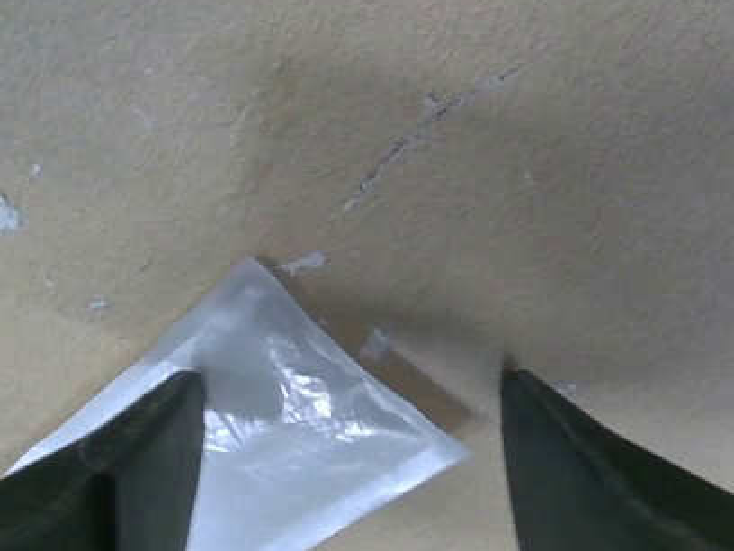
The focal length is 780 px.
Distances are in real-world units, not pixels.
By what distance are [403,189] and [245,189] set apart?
0.088ft

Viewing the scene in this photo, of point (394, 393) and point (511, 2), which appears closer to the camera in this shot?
point (511, 2)

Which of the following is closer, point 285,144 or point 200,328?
point 285,144

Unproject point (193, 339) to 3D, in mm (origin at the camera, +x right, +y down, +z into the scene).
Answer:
(-34, 13, 152)

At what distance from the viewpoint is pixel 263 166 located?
13.1cm

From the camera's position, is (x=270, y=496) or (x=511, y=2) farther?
(x=270, y=496)

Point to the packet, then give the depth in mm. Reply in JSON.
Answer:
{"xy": [303, 438], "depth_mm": 163}

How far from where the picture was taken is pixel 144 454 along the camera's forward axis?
0.341 feet

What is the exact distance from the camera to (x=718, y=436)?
0.15 m

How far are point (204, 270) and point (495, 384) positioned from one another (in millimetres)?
60

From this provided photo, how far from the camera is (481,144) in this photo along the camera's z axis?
0.13 metres

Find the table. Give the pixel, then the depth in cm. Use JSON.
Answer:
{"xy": [662, 78], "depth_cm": 11.8}

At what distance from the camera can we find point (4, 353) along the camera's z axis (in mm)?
159

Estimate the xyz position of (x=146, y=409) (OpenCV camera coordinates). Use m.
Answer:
(-0.034, 0.021, 0.120)

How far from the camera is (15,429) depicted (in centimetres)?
17.0

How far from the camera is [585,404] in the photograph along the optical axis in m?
0.15

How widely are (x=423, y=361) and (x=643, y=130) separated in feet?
0.19

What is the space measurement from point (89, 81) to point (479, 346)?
8.2 centimetres

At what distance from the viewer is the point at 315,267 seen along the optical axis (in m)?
0.14
